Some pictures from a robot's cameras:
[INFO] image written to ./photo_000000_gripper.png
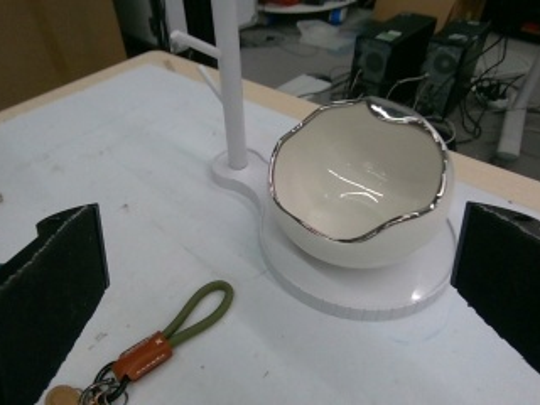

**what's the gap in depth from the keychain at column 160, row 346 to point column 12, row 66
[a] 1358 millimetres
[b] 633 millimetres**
a

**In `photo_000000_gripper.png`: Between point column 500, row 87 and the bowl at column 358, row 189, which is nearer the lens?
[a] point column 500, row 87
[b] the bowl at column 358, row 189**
b

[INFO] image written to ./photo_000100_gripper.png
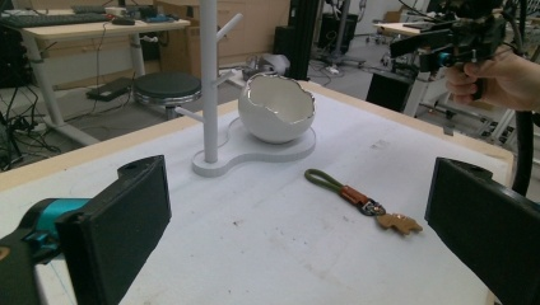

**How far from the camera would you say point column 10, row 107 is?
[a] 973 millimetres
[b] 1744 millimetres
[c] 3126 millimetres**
b

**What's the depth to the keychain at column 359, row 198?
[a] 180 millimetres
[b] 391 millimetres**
b

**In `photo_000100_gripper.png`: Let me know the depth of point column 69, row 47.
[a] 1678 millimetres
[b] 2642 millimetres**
a

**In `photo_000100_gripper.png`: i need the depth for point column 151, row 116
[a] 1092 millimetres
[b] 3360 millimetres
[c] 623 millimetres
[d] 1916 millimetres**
d

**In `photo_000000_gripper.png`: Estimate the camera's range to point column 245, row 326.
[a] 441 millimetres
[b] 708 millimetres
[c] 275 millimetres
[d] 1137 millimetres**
c

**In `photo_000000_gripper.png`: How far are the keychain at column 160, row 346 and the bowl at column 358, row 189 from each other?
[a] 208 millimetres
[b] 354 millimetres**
a

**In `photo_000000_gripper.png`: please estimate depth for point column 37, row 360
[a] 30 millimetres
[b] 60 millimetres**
b

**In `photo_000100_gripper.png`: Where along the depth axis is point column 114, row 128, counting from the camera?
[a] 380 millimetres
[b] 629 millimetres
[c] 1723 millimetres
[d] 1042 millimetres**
c

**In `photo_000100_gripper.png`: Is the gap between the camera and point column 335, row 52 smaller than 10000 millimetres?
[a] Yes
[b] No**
a

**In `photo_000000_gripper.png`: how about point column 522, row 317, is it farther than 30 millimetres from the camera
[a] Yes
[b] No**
a

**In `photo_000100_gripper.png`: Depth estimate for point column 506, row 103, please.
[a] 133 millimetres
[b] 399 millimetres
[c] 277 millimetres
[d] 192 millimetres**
b

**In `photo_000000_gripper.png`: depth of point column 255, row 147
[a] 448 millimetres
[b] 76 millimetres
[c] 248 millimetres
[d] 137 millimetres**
a

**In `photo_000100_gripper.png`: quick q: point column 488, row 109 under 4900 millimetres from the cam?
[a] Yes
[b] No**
a

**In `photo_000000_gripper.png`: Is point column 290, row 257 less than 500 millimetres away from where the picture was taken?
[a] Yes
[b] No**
a

